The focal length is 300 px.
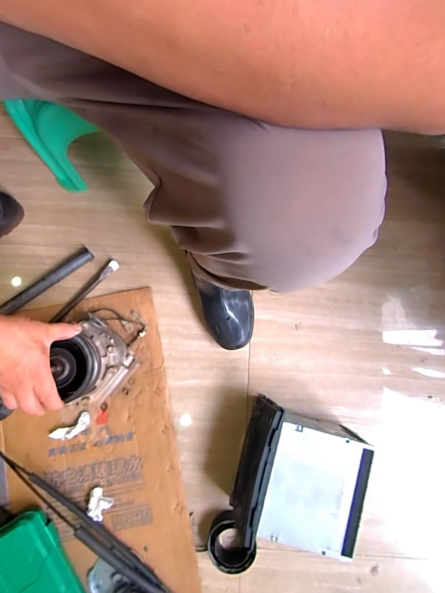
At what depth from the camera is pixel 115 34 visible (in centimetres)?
10.1

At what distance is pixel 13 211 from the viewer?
24.75 inches

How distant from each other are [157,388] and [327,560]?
454mm

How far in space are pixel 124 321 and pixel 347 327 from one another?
45.5 centimetres

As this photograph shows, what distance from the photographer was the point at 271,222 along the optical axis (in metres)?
0.155

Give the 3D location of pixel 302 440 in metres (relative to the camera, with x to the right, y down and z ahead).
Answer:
(0.130, 0.236, 0.497)

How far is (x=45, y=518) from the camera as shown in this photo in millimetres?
556

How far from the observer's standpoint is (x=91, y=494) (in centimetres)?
55.6

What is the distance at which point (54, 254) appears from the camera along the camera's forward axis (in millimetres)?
651

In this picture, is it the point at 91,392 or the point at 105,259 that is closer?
the point at 91,392

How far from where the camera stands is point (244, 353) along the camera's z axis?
620 mm

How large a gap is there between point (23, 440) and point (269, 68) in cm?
71.3

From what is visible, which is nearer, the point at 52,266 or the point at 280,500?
the point at 280,500

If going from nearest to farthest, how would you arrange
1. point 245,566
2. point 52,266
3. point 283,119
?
1. point 283,119
2. point 245,566
3. point 52,266

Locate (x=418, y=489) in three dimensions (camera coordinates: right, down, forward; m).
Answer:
(0.573, 0.566, 0.889)

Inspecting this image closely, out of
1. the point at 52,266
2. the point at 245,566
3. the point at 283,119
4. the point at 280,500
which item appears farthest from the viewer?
the point at 52,266

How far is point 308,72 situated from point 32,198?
28.69 inches

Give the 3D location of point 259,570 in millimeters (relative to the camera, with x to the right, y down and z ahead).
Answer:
(70, 519, 575)

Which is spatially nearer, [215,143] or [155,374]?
[215,143]

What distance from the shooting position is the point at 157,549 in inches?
22.20

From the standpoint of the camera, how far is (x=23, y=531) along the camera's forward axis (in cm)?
51.1

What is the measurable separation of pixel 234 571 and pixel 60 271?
0.649 metres

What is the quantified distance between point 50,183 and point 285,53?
2.361 ft
